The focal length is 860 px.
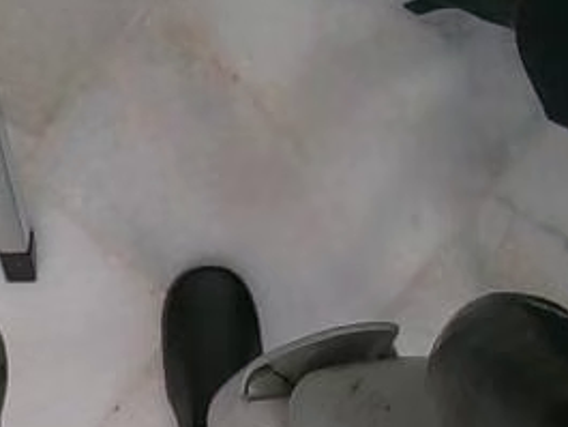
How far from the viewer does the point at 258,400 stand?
0.322m

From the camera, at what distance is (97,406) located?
601 mm

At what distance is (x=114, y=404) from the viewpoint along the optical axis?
0.603 metres

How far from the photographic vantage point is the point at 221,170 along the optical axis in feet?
2.038

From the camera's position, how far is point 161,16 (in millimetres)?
615

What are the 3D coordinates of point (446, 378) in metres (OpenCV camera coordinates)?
(0.019, 0.019, 0.103)

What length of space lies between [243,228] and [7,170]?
0.605ft

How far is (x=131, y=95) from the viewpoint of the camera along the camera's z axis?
610 millimetres

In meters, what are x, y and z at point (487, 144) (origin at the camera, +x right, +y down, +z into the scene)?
(0.143, -0.046, 0.653)

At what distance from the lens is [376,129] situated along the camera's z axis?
0.640 meters

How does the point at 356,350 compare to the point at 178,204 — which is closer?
the point at 356,350

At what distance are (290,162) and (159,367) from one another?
174 millimetres

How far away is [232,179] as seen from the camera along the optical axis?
0.622 m

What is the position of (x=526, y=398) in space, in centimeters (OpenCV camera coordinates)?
(2.3, 1.8, 8.5)

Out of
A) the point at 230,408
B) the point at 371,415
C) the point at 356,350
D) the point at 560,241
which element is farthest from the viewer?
the point at 560,241

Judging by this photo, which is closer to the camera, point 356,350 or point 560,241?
point 356,350

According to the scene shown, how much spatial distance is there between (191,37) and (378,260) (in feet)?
0.678

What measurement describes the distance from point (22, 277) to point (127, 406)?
0.120 m

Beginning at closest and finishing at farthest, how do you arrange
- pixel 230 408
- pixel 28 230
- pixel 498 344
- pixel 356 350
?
pixel 498 344 → pixel 356 350 → pixel 230 408 → pixel 28 230

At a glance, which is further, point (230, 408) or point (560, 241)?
point (560, 241)

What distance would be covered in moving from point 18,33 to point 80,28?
0.043 m

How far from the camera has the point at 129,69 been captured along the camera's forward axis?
61.0 centimetres

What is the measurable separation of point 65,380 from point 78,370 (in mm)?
12
